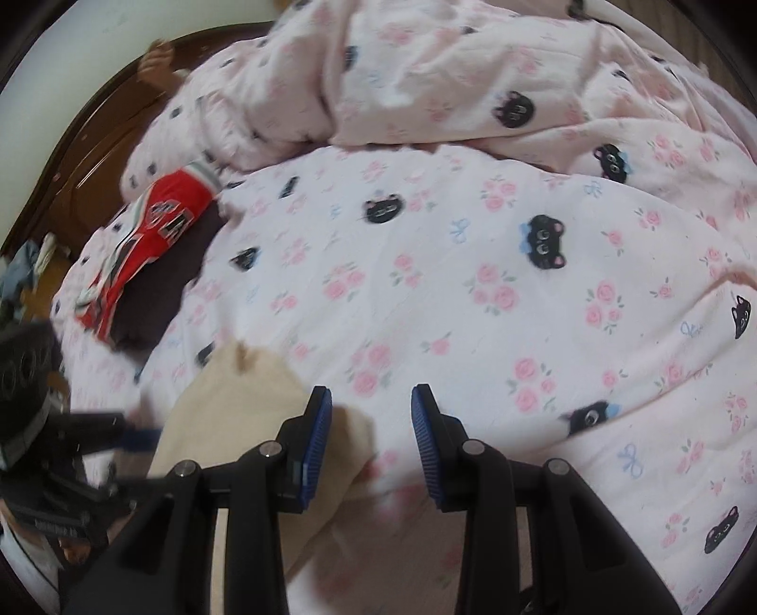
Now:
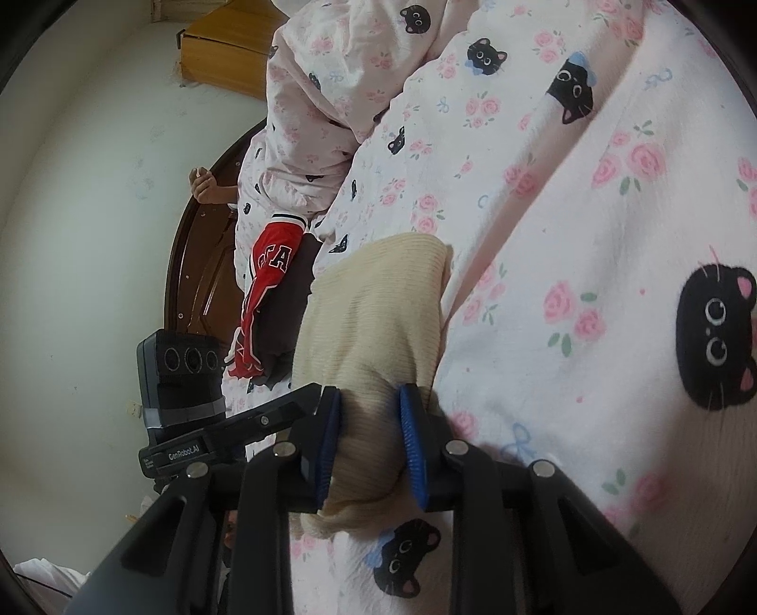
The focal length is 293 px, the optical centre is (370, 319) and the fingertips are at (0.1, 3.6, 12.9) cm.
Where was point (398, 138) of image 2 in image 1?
[382, 205]
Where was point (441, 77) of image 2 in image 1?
[481, 196]
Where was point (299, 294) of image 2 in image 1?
[176, 276]
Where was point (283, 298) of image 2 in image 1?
[158, 276]
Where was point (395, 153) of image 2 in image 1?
[369, 219]
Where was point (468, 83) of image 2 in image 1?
[504, 245]
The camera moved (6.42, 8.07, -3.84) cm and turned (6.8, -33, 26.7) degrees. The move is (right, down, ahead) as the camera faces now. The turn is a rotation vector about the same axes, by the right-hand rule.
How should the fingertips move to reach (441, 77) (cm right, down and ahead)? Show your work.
Same point in image 1: (481, 196)
Lens distortion: too large to triangulate
Depth by eye ~ 17.0 cm
Right of the camera ~ 5.7 cm
Down from the camera ~ -19.5 cm
From the fingertips = (right, down, depth) - fingertips = (5.7, -19.5, 17.0) - (0.1, 3.6, 12.9) = (5.6, -23.1, 4.1) cm
Between the fingers? no
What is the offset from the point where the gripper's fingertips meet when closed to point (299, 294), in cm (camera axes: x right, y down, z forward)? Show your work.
Same point in image 1: (176, 276)
Lens distortion: too large to triangulate
Depth by eye ~ 36.7 cm
Right of the camera ~ -9.1 cm
Down from the camera ~ -3.2 cm
From the fingertips = (right, down, depth) - fingertips = (-9.1, -3.2, 36.7) - (0.1, 3.6, 12.9) = (-9.2, -6.8, 23.8) cm
Between the fingers? no
